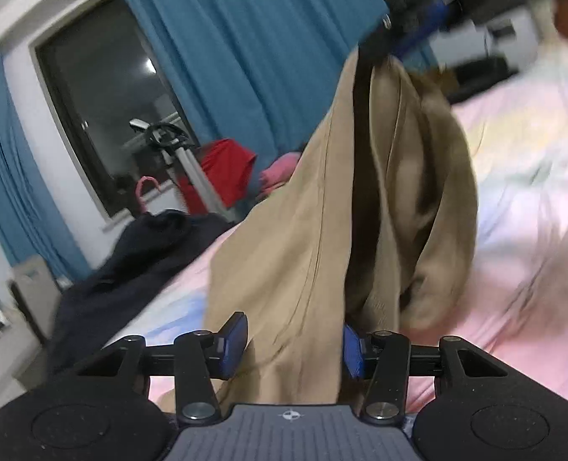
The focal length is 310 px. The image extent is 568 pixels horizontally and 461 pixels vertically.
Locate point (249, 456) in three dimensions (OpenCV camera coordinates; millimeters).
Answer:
(-7, 42, 48)

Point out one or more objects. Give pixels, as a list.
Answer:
- pink pastel bed sheet (541,220)
- tan garment (331,220)

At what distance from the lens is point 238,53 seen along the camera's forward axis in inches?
64.60

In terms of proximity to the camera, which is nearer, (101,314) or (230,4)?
(101,314)

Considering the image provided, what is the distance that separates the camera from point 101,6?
151.6cm

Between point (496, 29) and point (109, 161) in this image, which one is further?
point (109, 161)

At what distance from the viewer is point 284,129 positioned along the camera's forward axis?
1.760m

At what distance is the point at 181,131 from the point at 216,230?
0.912m

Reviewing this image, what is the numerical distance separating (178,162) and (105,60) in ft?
4.050

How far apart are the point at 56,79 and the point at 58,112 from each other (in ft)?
0.887

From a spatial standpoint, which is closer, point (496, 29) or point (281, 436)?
point (281, 436)

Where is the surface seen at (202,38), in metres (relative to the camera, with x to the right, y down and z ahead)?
(-0.477, -1.115, 1.546)

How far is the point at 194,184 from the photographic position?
1260 millimetres

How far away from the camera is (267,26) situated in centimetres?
160.5

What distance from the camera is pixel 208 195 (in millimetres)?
1368

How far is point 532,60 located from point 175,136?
191.9 centimetres

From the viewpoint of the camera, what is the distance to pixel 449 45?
1678 millimetres

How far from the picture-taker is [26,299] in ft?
3.250
